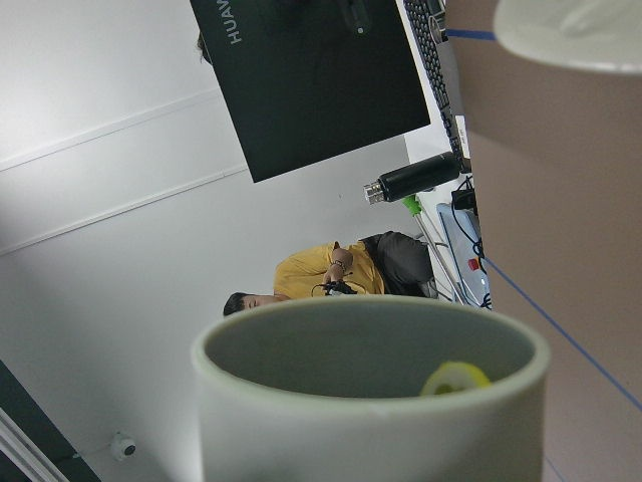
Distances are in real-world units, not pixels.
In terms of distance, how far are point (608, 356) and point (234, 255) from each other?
2.446 metres

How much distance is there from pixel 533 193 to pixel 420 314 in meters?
0.522

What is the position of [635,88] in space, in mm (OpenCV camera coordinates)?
(262, -125, 383)

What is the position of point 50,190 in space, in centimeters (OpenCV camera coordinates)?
(-148.3, -26.9, 253.1)

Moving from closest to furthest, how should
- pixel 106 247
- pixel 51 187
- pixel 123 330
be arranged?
pixel 51 187
pixel 106 247
pixel 123 330

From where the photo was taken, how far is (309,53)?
74.6cm

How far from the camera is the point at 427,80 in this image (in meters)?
1.097

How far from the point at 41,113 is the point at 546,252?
2.593m

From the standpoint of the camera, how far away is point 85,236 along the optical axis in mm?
2647

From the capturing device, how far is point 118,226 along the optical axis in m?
2.658

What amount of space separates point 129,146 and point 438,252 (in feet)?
6.126

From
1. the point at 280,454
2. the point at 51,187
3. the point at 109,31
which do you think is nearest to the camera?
the point at 280,454

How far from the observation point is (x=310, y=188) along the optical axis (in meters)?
2.779

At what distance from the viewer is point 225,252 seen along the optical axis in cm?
282.7

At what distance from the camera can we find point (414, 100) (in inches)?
30.49

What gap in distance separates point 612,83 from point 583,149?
83mm

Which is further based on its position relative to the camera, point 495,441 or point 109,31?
point 109,31

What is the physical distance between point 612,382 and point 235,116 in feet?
2.129

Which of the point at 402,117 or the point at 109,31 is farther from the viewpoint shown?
the point at 109,31

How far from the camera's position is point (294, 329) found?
150 millimetres

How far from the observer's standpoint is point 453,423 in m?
0.089

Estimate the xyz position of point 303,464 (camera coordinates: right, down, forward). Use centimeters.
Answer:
(-0.3, 4.4, 9.0)

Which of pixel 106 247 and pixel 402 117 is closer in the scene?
pixel 402 117
